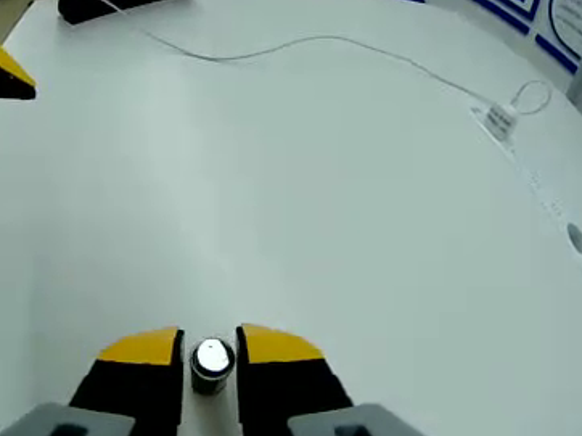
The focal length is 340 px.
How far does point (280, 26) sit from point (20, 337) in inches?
18.15

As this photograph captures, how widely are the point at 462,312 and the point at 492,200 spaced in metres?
0.132

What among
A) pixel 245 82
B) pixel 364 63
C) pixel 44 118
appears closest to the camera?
pixel 44 118

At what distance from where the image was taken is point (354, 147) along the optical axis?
0.280 m

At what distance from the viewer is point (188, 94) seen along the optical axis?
0.279 metres

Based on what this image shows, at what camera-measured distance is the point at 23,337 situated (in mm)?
129

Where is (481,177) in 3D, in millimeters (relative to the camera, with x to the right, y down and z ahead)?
(192, -31, 299)

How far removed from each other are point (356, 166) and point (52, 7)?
0.550 m

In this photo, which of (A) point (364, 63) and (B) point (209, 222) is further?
(A) point (364, 63)

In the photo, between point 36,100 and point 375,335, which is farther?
point 36,100

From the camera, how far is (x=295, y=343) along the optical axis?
0.097 meters

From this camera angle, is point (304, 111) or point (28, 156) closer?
point (28, 156)

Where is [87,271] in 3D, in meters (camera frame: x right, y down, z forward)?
(-0.110, 0.033, 0.163)

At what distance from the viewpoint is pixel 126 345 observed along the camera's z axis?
0.088m

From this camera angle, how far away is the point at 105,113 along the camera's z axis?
0.796 ft

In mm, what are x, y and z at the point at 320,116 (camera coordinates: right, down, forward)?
(29, -89, 296)

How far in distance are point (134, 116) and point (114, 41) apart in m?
0.166

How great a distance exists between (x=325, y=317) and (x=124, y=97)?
0.244 m

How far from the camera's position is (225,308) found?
0.173m

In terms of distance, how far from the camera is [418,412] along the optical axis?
15.8cm

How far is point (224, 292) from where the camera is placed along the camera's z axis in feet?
0.586

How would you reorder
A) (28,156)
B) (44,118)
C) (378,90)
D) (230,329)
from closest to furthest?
(230,329) → (28,156) → (44,118) → (378,90)

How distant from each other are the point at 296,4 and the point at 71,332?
1.893ft
